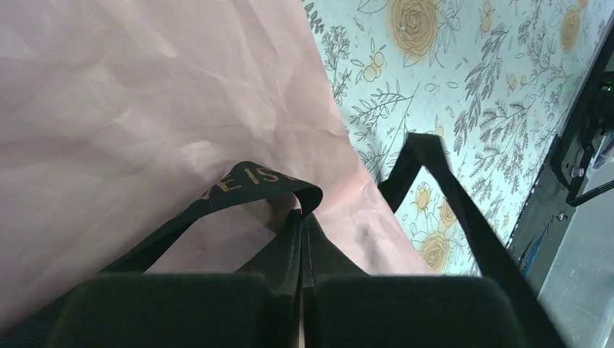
Q: Need depth of the spot at (488, 155) from the camera. Give it in cm.
A: Looks like 26.3 centimetres.
Q: Need depth of the spot at (34, 25) from the camera. Give it in cm.
A: Looks like 10.3 centimetres.
Q: Need depth of the spot at (417, 162) from the camera. Give it in cm.
A: Looks like 20.9 centimetres.
Q: Need depth of the spot at (410, 206) from the camera. Give it in cm.
A: Looks like 22.2 centimetres.
Q: Need depth of the spot at (29, 219) from the camera. Give it in cm.
A: Looks like 11.0 centimetres.
Q: Need depth of the spot at (509, 245) from the camera. Give it in cm.
A: Looks like 31.4 centimetres.
